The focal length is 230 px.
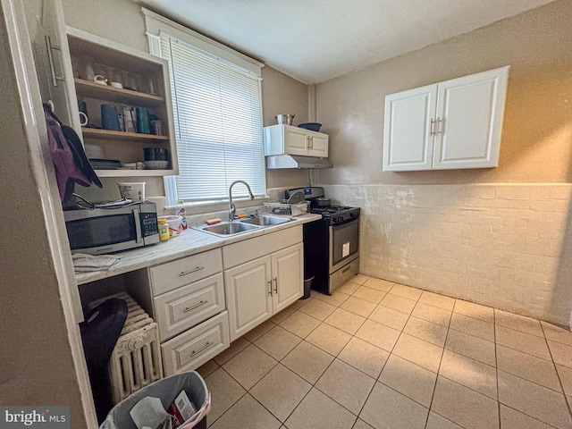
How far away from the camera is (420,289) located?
263 cm

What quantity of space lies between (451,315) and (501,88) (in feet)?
6.39

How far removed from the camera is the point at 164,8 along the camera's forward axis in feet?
5.67

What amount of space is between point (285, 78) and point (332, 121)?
2.60 feet

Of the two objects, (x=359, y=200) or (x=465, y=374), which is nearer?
(x=465, y=374)

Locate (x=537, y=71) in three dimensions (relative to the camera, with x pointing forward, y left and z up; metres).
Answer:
(1.85, -2.01, 1.15)

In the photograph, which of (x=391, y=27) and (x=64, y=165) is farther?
(x=391, y=27)

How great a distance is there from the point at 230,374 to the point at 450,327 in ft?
6.03

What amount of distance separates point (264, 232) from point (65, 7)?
1.88m

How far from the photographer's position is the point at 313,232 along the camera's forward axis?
8.25ft

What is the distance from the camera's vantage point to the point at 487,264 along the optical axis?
86.9 inches

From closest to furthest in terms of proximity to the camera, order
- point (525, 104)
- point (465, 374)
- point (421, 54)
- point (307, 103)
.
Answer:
point (465, 374), point (525, 104), point (421, 54), point (307, 103)

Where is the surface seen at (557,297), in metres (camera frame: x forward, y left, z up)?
(1.94, -2.27, -0.69)

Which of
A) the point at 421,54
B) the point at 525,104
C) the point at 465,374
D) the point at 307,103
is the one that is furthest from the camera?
the point at 307,103

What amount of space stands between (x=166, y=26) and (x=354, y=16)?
149 centimetres

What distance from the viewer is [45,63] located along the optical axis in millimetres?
1136

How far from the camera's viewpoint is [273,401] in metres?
1.36

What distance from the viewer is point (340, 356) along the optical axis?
170 centimetres

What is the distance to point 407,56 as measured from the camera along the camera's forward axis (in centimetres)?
242

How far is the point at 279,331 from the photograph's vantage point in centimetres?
199

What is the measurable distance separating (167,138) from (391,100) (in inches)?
83.3

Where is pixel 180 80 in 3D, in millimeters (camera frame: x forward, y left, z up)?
(1957, 898, 1133)

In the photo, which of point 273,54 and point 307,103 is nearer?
point 273,54
